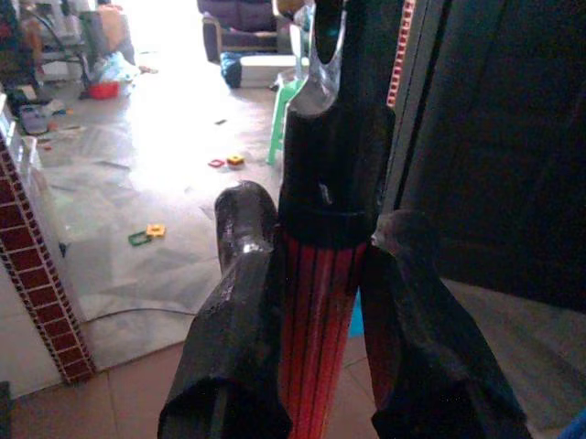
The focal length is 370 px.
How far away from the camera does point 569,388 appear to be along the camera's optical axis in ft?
3.135

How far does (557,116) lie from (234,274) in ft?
3.624

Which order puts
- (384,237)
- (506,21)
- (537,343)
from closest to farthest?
1. (384,237)
2. (506,21)
3. (537,343)

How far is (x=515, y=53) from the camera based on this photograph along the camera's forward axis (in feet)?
2.914

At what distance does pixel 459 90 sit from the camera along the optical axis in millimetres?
964

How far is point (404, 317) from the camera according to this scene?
6.6cm

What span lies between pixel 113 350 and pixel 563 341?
1.258 meters

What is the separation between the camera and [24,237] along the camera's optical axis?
0.675 m

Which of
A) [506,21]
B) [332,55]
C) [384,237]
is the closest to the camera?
[332,55]

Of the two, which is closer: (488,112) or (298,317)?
(298,317)

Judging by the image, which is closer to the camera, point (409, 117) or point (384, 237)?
point (384, 237)

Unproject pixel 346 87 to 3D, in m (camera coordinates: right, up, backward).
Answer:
(0.009, 0.024, -0.068)

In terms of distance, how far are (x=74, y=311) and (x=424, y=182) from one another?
98.5 centimetres

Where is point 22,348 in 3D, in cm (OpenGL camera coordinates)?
(-57.3, -27.6, -78.5)

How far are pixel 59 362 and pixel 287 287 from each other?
96.9 cm

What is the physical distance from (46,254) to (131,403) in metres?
0.394

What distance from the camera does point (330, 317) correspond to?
0.314ft

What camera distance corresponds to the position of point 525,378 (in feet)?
3.187

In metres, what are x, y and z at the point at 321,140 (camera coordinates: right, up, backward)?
(0.005, 0.015, -0.072)

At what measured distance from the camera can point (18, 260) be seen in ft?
2.257

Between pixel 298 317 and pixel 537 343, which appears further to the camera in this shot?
pixel 537 343

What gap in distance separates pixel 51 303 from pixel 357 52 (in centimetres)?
88.3

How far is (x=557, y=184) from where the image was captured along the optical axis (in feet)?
3.262
